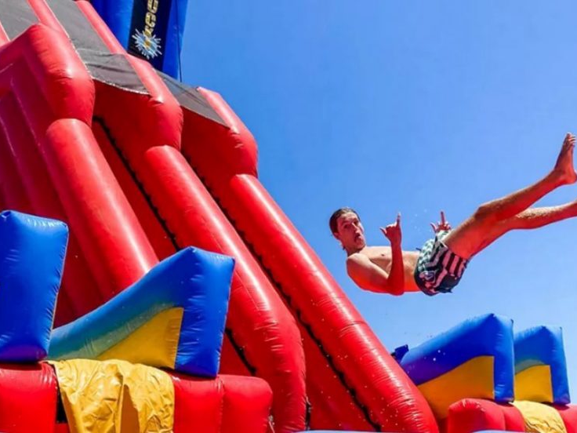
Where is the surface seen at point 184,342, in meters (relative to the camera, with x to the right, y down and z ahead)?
(-0.36, 0.44, 2.67)

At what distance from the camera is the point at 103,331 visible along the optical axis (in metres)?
2.78

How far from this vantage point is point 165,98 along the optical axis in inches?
171

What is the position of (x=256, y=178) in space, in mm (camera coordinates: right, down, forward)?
(-194, -232, 4666)

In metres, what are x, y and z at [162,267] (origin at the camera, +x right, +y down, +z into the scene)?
(-0.46, 0.18, 2.76)

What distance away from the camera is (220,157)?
4.70 m

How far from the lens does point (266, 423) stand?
9.34 ft

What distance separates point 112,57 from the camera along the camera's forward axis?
14.4ft

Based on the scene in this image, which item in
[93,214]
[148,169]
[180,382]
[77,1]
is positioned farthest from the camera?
[77,1]

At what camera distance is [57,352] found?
2876mm

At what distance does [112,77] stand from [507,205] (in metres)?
2.24

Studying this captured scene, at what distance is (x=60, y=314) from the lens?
371 centimetres

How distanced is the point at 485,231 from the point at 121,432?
2095 millimetres

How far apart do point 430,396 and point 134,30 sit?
390cm

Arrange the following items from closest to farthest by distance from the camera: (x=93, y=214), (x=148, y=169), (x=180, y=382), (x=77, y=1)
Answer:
(x=180, y=382)
(x=93, y=214)
(x=148, y=169)
(x=77, y=1)

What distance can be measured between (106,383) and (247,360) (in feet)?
3.71

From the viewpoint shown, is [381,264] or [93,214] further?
[381,264]

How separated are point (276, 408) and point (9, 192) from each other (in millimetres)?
1712

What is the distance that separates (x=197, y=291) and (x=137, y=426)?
1.77 ft

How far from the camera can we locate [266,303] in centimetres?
344

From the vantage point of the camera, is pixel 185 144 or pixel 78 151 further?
pixel 185 144

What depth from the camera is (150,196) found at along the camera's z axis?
164 inches

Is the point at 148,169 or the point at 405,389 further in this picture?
the point at 148,169
